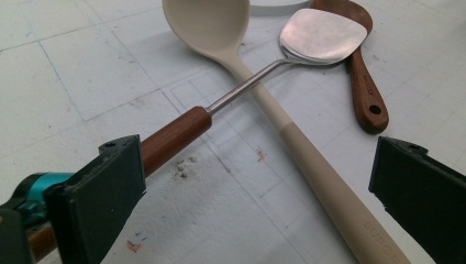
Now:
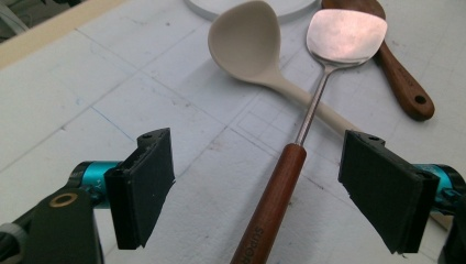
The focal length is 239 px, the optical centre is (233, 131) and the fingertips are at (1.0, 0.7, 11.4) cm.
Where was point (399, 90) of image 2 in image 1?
[357, 97]
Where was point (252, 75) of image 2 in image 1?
[207, 48]
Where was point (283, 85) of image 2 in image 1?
[234, 64]
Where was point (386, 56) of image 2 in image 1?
[356, 62]
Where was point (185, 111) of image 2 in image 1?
[125, 66]
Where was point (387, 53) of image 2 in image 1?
[358, 59]
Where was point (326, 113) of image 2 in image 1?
[263, 98]
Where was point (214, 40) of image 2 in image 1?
[173, 5]
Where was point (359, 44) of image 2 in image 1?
[332, 46]
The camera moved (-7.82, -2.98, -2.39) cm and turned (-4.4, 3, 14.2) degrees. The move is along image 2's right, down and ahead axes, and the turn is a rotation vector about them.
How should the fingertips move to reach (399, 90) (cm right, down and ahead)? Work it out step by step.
Match in image 1: (357, 97)
Lens distortion: small
Without the rotation = (357, 97) rotated by (4.4, -3, -14.2) degrees = (330, 51)
Shift in x = 330 - 399 = -69 px
Pixels from centre = 330 - 233 = 97 px
Depth = (focal length * move right - pixels from centre * move ahead) / shift = (239 * (-7.82) - 97 * (-2.39)) / (-69) = (-1868.98 - (-231.83)) / (-69) = -1637.15 / (-69) = 23.7 cm
Right of the camera: about 16.6 cm
Down from the camera: about -4.1 cm
From the fingertips = (right, down, depth) - fingertips = (16.6, -4.1, 23.7) - (1.0, 0.7, 11.4) = (15.6, -4.8, 12.3) cm
If I closed now, would that point be between the fingertips? no
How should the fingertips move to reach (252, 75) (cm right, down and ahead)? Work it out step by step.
Match in image 1: (207, 48)
Lens distortion: small
Without the rotation = (207, 48) rotated by (4.4, -3, -14.2) degrees = (171, 37)
Shift in x = 171 - 252 = -81 px
Pixels from centre = 171 - 233 = -62 px
Depth = (focal length * move right - pixels from centre * move ahead) / shift = (239 * (-7.82) - (-62) * (-2.39)) / (-81) = (-1868.98 - 148.18) / (-81) = -2017.16 / (-81) = 24.9 cm
Right of the camera = (x - centre x) * depth / focal length = (252 - 233) * 24.9 / 239 = 2.0 cm
Down from the camera = (y - centre y) * depth / focal length = (75 - 131) * 24.9 / 239 = -5.8 cm
From the fingertips = (right, down, depth) - fingertips = (2.0, -5.8, 24.9) - (1.0, 0.7, 11.4) = (1.0, -6.5, 13.5) cm
If I closed now, would that point be between the fingertips? no
